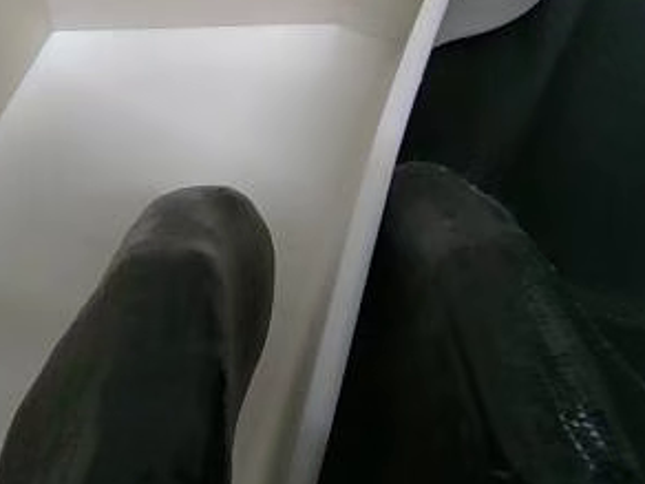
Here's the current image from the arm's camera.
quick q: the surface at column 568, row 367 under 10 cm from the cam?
Yes.

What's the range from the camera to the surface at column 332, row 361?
Close to 7.7 cm.

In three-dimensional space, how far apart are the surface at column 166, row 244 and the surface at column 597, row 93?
About 10.4 cm apart.

